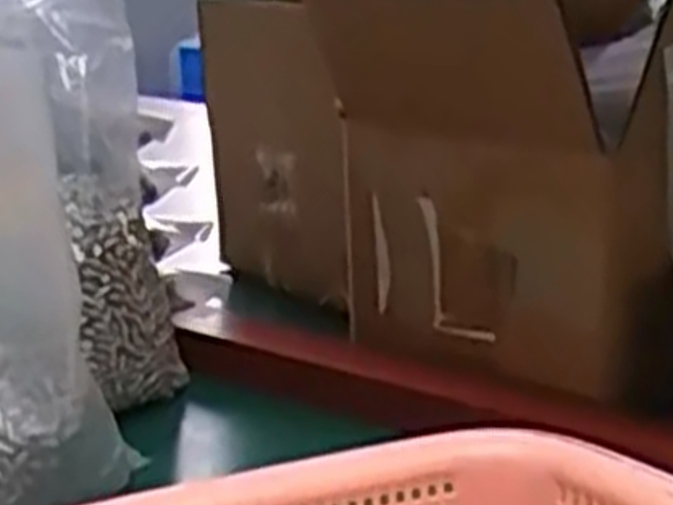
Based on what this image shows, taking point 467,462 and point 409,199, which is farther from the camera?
point 409,199

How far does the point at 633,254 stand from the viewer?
607 millimetres

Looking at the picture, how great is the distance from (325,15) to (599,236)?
0.601 ft

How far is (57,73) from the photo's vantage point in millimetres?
610

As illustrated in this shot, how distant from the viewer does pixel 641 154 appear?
588mm

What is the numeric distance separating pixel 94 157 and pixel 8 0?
0.287 ft

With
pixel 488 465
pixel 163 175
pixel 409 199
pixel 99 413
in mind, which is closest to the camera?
pixel 488 465

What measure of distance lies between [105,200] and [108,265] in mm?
39

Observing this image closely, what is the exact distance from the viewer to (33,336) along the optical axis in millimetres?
529

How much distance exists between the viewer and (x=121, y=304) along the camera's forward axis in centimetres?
63.0

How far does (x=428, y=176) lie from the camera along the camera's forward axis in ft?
2.19

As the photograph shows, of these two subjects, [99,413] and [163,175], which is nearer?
[99,413]

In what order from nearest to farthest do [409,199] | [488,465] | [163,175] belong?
1. [488,465]
2. [409,199]
3. [163,175]

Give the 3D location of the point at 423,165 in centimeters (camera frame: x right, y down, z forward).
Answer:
(4.5, -4.5, 66.5)

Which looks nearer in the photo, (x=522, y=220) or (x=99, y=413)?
(x=99, y=413)

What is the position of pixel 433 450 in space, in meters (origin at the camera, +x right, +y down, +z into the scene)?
(0.034, 0.069, 0.450)

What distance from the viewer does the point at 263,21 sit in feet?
2.81

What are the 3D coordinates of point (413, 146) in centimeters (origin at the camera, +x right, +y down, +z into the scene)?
(4.0, -5.5, 66.6)

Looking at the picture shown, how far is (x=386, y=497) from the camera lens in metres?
0.44

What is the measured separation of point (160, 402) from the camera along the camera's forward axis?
0.68m

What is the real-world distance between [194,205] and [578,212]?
0.31 metres

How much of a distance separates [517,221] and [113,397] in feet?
0.72

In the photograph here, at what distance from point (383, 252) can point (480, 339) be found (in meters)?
0.07
